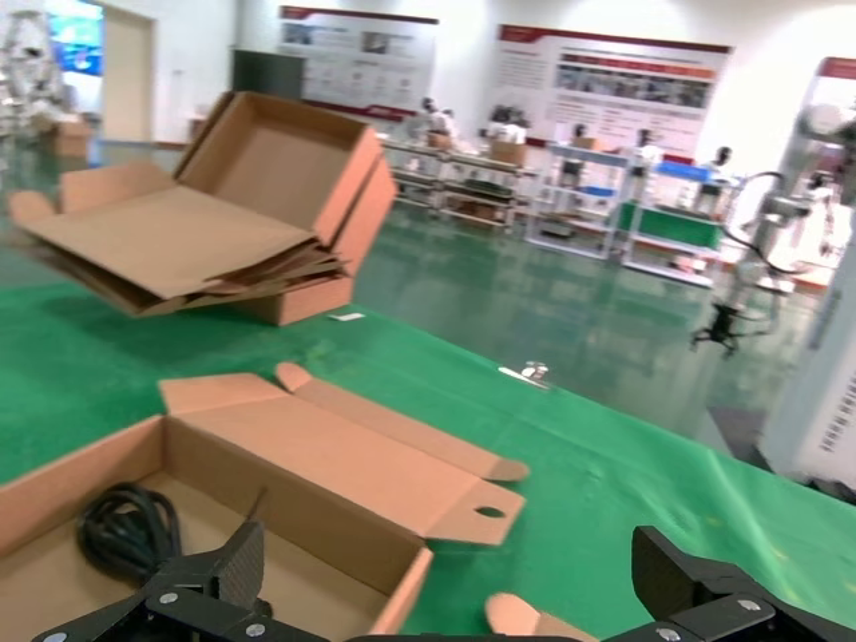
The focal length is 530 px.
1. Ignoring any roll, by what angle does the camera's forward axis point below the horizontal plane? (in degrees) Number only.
21
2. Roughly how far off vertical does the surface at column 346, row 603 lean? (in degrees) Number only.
89
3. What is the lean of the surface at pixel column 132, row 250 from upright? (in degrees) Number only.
78
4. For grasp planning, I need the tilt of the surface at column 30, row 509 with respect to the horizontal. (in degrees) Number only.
87
